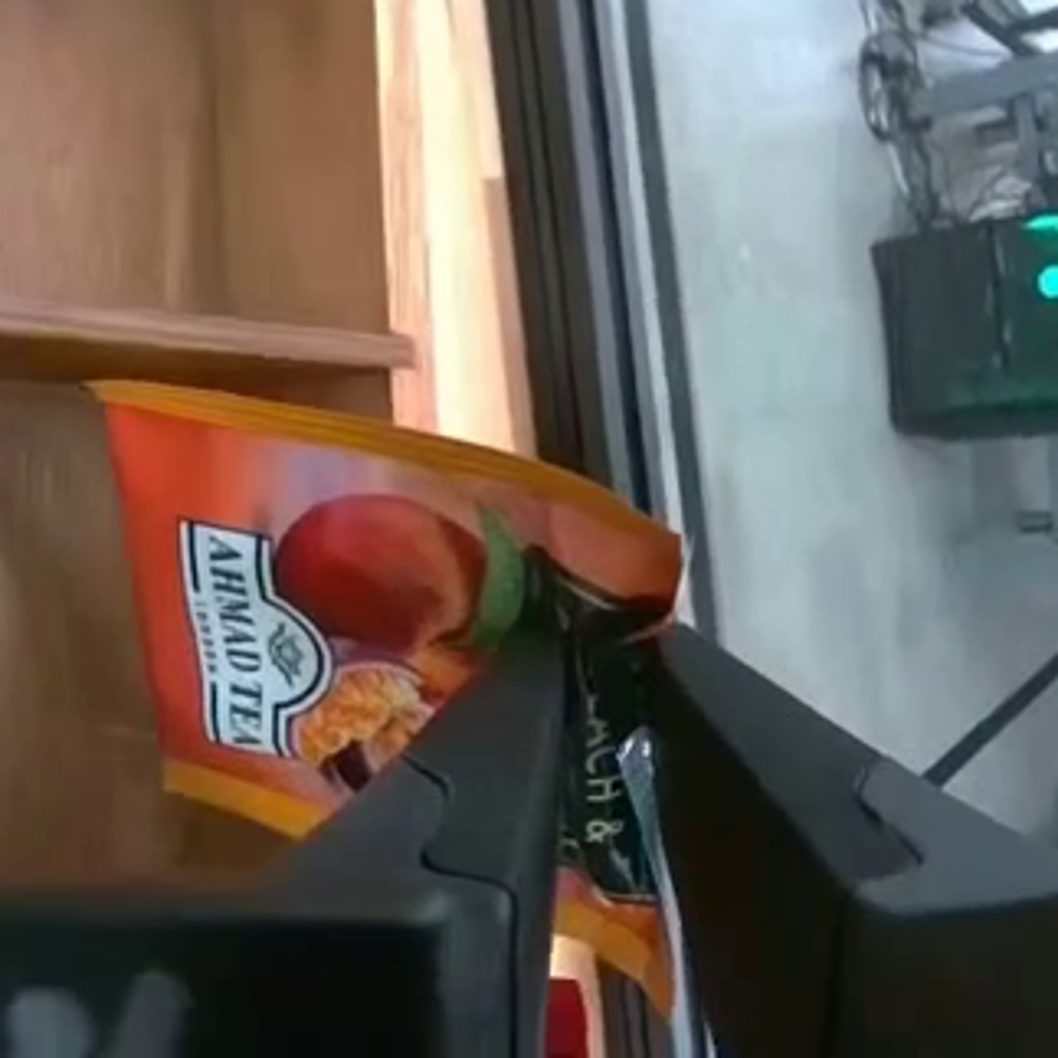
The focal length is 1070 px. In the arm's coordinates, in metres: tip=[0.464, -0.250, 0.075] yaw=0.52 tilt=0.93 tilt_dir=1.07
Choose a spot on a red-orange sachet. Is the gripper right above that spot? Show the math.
Red-orange sachet: pixel (309, 630)
Where the gripper would land: (160, 615)
Offset right in the image ≈ -0.022 m, after correcting for the viewing angle (in raw pixels, the point is right of the landing spot)
Offset up in the image ≈ 0.002 m
Image right, in the arm's axes = (cos(yaw), sin(yaw)) = (cos(0.52), sin(0.52)) = (0.868, 0.497)
Image up, in the arm's axes = (-sin(yaw), cos(yaw)) = (-0.497, 0.868)
Move = offset right × image right + offset up × image up = -0.022 × (0.868, 0.497) + 0.002 × (-0.497, 0.868) = (-0.020, -0.009) m
Target = tip + move = (0.464, -0.250) + (-0.020, -0.009) = (0.444, -0.259) m
Distance to move = √((-0.020)² + (-0.009)²) = 0.022 m
Lined up (within 0.02 m)? 0.022 ≥ 0.02, so no
